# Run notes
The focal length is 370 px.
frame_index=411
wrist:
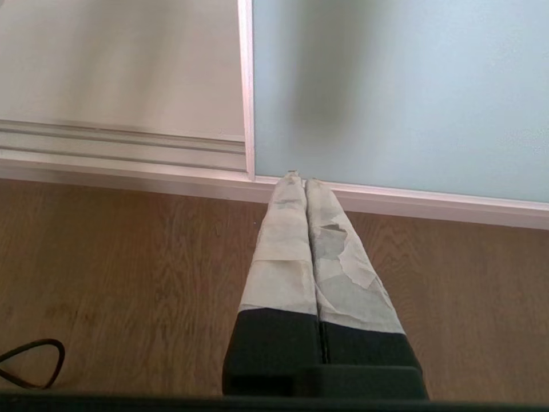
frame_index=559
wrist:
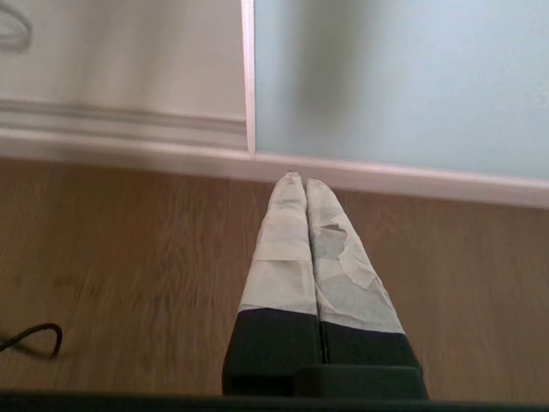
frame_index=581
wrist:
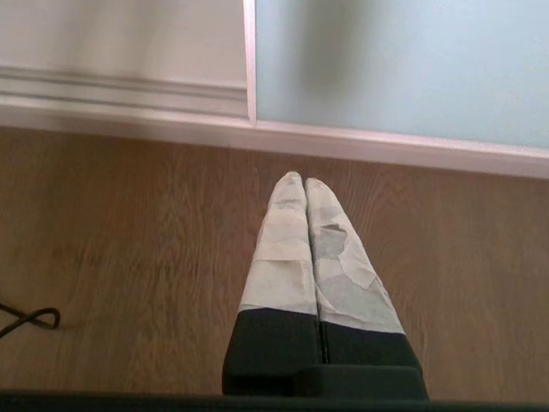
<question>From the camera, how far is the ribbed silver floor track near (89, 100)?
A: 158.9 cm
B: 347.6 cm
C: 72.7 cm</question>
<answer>C: 72.7 cm</answer>
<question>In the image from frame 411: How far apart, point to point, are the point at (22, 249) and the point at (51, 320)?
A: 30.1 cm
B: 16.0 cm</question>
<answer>B: 16.0 cm</answer>
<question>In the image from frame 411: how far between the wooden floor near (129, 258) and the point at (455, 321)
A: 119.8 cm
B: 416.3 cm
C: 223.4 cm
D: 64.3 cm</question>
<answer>D: 64.3 cm</answer>
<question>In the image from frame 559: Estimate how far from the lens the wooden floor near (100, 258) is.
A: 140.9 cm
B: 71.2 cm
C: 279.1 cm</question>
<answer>B: 71.2 cm</answer>
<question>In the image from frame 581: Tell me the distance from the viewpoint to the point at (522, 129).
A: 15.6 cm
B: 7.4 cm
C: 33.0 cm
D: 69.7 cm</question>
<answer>D: 69.7 cm</answer>
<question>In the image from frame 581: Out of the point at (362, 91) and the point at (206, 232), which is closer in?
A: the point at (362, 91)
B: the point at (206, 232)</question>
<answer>A: the point at (362, 91)</answer>
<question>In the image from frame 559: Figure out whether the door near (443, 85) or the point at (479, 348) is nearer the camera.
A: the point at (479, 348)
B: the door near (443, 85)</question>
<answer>B: the door near (443, 85)</answer>
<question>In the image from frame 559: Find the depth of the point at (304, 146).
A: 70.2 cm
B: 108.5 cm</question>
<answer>A: 70.2 cm</answer>
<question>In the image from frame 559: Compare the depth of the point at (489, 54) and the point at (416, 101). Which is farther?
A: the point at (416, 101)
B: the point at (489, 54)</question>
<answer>A: the point at (416, 101)</answer>
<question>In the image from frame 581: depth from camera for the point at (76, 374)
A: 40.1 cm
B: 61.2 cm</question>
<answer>B: 61.2 cm</answer>
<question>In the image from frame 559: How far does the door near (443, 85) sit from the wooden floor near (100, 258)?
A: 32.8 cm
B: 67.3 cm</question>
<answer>B: 67.3 cm</answer>
